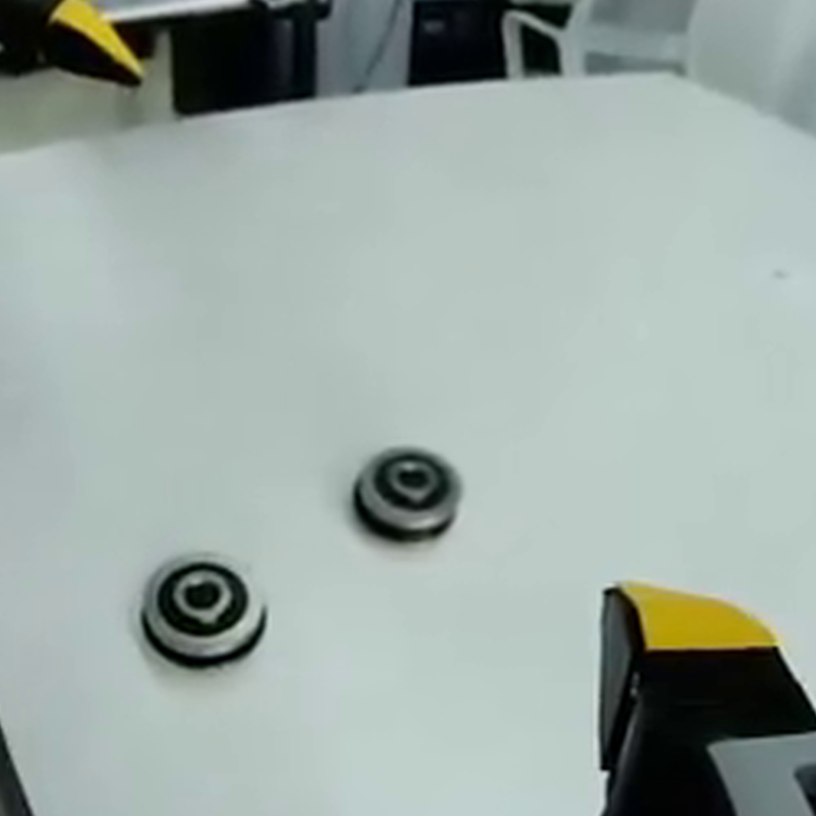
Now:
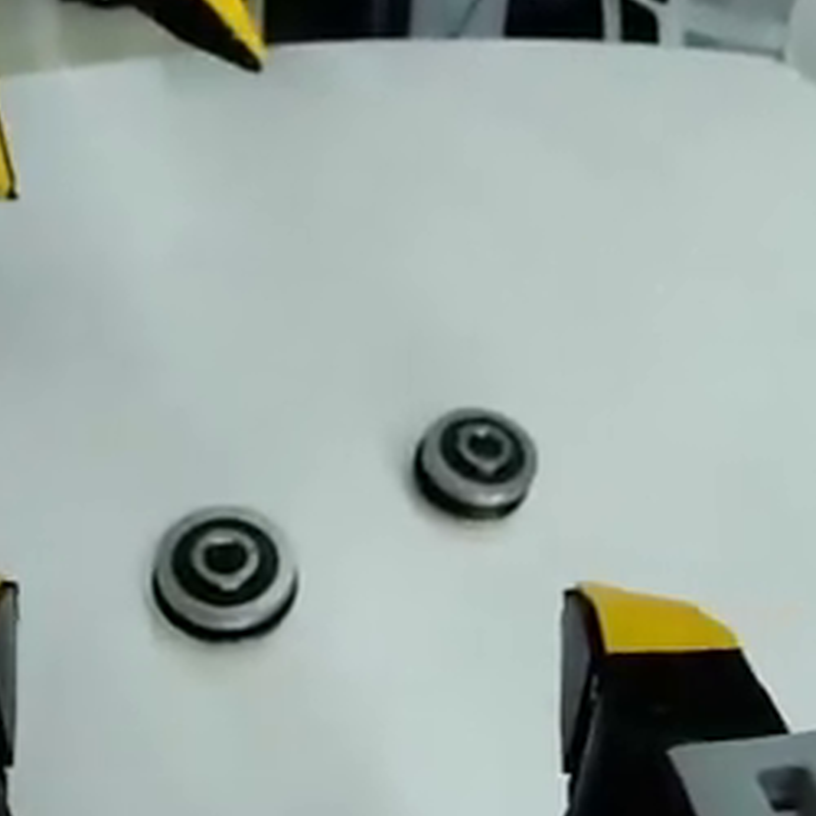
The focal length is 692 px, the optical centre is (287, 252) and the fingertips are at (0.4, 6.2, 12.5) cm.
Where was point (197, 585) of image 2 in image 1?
[180, 620]
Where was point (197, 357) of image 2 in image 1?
[149, 420]
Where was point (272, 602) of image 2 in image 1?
[245, 630]
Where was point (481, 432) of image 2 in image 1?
[409, 467]
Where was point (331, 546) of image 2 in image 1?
[289, 578]
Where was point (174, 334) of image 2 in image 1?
[126, 400]
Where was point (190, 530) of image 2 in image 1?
[170, 575]
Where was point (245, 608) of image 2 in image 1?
[222, 636]
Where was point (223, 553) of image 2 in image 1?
[200, 592]
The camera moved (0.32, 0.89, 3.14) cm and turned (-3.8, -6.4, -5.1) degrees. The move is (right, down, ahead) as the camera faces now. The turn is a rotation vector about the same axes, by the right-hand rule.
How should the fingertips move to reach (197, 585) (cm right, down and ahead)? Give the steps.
In image 1: (180, 620)
Lens distortion: too large to triangulate
Depth ≈ 17.7 cm
Right of the camera ≈ -2.5 cm
Down from the camera ≈ 9.4 cm
Offset = (right, down, depth) − fingertips = (-2.5, 9.4, 17.7) − (0.4, 6.2, 12.5) = (-2.9, 3.2, 5.2) cm
Between the fingers? no
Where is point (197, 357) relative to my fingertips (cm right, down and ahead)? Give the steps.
In image 1: (149, 420)
Lens distortion: too large to triangulate
Depth ≈ 28.3 cm
Right of the camera = (x − centre x) × depth / focal length = (197 − 287) × 28.3 / 692 = -3.7 cm
Down from the camera = (y − centre y) × depth / focal length = (357 − 252) × 28.3 / 692 = 4.3 cm
Offset = (right, down, depth) − fingertips = (-3.7, 4.3, 28.3) − (0.4, 6.2, 12.5) = (-4.1, -1.9, 15.8) cm
Between the fingers? no
